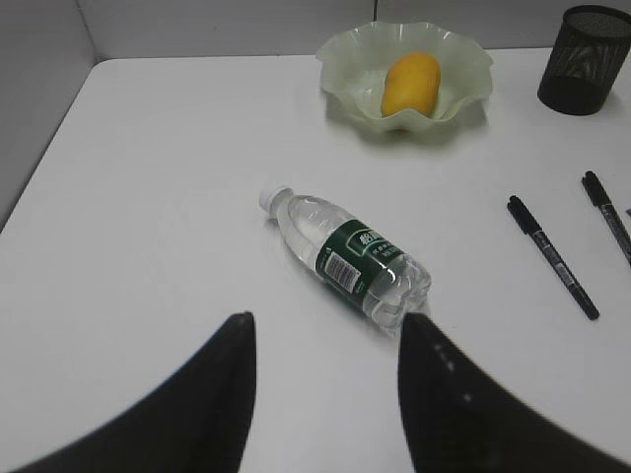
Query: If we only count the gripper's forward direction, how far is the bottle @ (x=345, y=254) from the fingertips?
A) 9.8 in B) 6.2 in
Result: A
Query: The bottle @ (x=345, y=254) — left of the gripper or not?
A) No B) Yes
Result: A
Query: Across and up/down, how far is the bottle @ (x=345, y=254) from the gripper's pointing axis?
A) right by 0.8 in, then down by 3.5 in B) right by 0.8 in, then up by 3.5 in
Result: A
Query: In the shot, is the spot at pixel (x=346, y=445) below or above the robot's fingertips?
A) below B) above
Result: A
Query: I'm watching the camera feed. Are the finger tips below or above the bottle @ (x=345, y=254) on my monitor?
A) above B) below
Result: B
